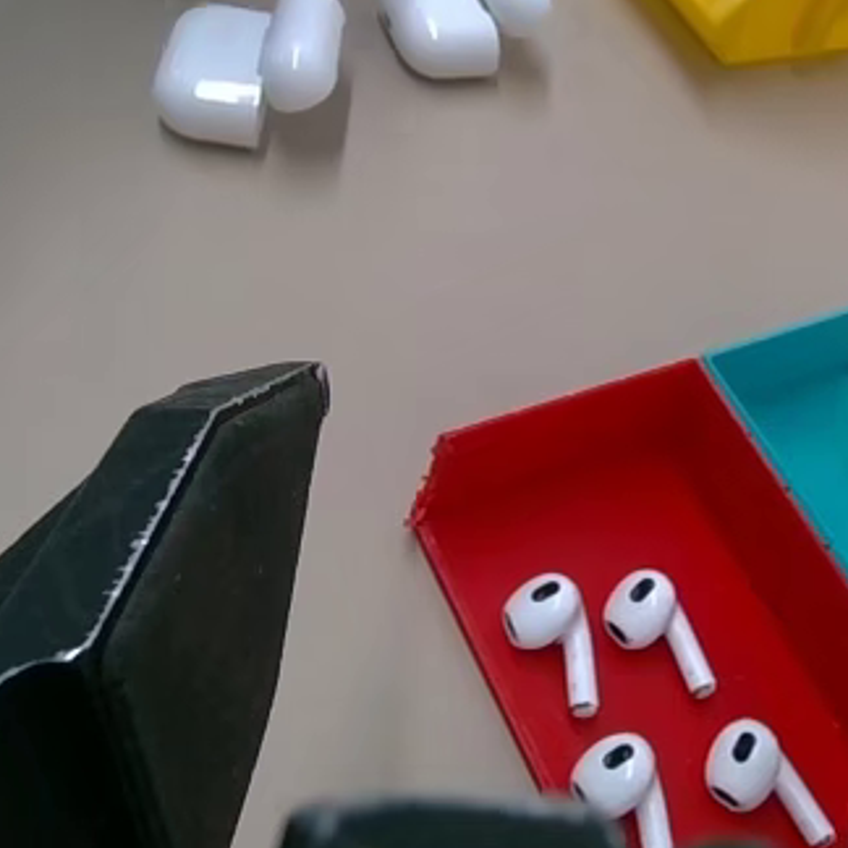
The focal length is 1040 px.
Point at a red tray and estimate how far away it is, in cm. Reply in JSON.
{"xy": [598, 485], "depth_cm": 25.8}
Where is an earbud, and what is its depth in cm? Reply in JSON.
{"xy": [749, 768], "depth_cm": 21.3}
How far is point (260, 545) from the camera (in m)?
0.081
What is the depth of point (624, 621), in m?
0.230
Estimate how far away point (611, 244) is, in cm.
32.0
